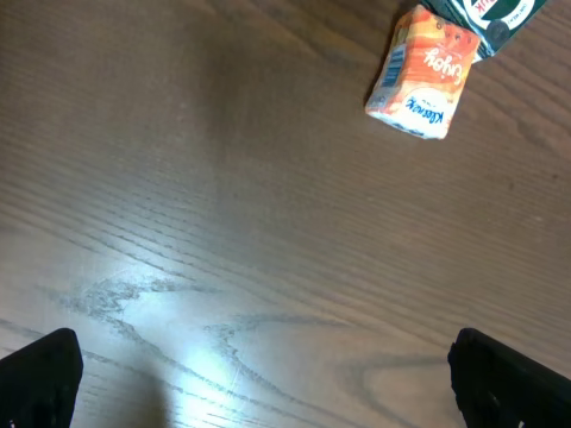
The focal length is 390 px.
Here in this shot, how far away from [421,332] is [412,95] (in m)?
0.19

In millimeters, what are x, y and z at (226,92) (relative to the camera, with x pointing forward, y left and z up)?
(263, 41, 84)

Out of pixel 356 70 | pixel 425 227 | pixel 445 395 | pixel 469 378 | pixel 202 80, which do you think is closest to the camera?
pixel 469 378

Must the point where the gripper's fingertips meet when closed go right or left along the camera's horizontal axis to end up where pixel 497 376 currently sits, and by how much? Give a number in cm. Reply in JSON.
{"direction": "right", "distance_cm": 4.9}

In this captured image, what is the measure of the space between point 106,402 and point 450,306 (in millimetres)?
278

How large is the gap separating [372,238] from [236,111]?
0.458 ft

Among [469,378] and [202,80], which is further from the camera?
[202,80]

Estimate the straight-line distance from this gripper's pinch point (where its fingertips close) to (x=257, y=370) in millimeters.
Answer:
219

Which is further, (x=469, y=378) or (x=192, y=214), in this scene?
(x=192, y=214)

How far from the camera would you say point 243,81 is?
0.867 ft

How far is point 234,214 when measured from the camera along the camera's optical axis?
10.84 inches

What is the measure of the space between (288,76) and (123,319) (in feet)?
0.68

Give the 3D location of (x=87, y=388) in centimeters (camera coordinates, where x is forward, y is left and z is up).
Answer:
(26.9, 14.4, -12.6)

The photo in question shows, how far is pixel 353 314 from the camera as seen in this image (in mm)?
307

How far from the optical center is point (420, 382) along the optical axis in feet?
1.08

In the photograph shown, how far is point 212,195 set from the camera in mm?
270

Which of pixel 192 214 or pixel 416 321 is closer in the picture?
pixel 192 214

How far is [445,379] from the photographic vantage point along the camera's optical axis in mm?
333

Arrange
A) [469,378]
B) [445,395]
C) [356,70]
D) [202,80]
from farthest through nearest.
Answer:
[445,395]
[356,70]
[202,80]
[469,378]

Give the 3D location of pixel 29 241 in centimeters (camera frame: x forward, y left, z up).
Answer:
(24.7, 17.2, -1.9)

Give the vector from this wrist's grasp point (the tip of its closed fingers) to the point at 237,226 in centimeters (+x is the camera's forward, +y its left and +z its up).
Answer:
(18.2, 2.8, 2.5)

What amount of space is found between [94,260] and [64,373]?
0.629 feet

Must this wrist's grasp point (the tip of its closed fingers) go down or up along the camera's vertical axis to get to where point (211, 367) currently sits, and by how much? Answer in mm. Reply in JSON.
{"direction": "down", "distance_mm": 82}

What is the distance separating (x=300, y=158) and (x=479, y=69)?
0.508 ft

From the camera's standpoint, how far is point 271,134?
0.897 feet

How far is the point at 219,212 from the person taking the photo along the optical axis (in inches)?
10.73

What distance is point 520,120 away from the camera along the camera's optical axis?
0.31 meters
